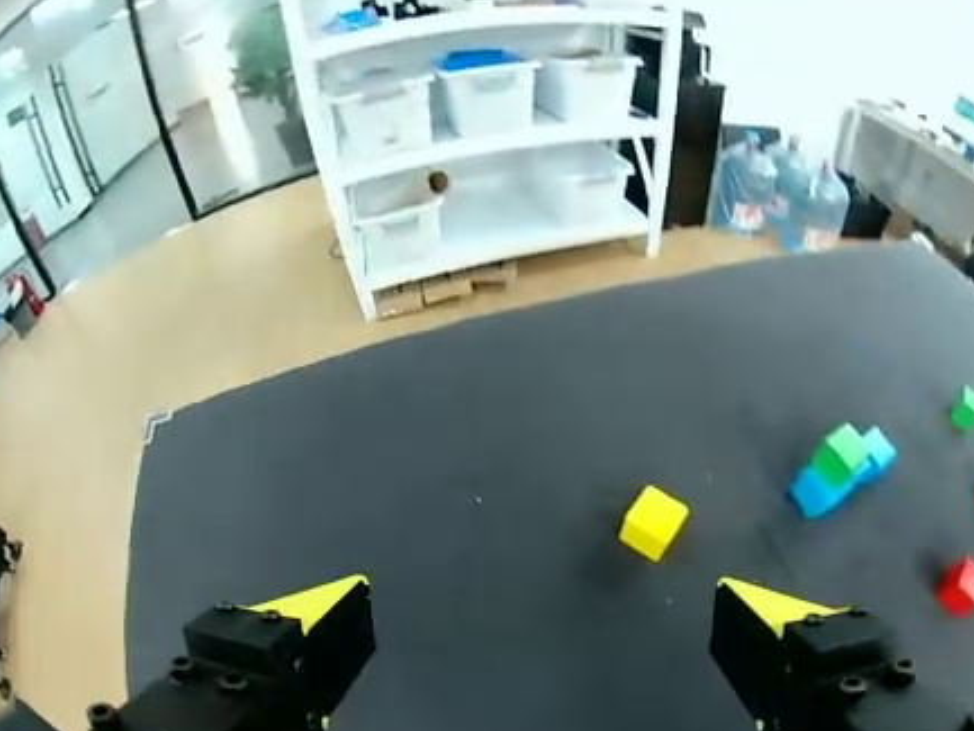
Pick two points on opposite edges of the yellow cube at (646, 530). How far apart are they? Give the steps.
Physical size ≈ 4.1 cm
Edges: (635, 550), (668, 496)
Size in the image = √((668 - 635)² + (550 - 496)²) = 63 px
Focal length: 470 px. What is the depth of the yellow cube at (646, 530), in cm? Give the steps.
Distance from the camera = focal length · physical size / size in the image = 470 · 4.1 / 63 = 30.6 cm
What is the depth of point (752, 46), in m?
1.54
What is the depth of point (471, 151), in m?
1.24
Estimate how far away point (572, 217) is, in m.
1.57
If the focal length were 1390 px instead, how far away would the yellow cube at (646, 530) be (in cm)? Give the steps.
Distance from the camera = focal length · physical size / size in the image = 1390 · 4.1 / 63 = 90.5 cm
